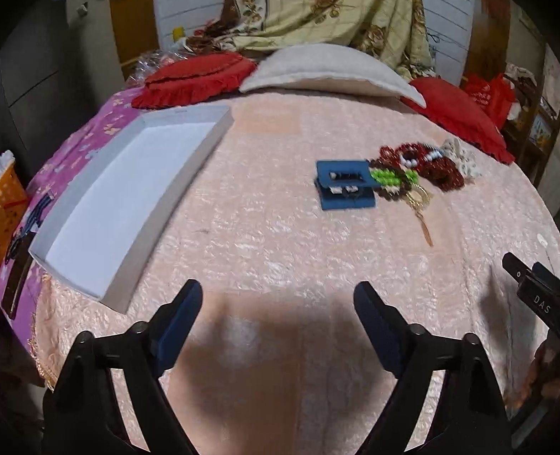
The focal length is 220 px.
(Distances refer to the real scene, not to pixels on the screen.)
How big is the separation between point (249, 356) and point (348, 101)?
0.51 metres

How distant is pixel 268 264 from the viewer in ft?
0.60

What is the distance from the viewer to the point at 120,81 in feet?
3.10

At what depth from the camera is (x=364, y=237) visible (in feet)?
0.66

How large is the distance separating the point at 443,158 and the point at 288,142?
9.57 inches

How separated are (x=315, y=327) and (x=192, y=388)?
10.5 cm

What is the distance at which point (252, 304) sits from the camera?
0.16 m

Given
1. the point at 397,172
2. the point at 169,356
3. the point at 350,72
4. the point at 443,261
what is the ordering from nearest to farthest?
1. the point at 169,356
2. the point at 443,261
3. the point at 397,172
4. the point at 350,72

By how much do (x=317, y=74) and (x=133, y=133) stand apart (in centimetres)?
39.9

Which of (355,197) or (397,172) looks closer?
(355,197)

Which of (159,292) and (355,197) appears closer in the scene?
(159,292)

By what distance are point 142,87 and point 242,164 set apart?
29.62 inches

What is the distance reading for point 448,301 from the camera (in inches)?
6.15

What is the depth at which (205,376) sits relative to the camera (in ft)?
0.41

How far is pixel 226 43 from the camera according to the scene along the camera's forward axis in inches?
25.77

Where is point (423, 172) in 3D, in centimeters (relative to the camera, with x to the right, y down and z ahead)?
(20.5, -7.9, 25.8)

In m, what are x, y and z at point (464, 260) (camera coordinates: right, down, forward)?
(0.210, 0.037, 0.182)

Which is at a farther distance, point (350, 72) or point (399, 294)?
point (350, 72)

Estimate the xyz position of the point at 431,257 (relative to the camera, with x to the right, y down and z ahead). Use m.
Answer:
(0.157, 0.030, 0.187)

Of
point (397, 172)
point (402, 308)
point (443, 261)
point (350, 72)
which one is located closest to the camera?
point (402, 308)

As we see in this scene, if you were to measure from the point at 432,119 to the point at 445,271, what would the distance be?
45.0 cm

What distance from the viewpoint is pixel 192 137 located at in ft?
1.03

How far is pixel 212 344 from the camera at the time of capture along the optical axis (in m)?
0.14
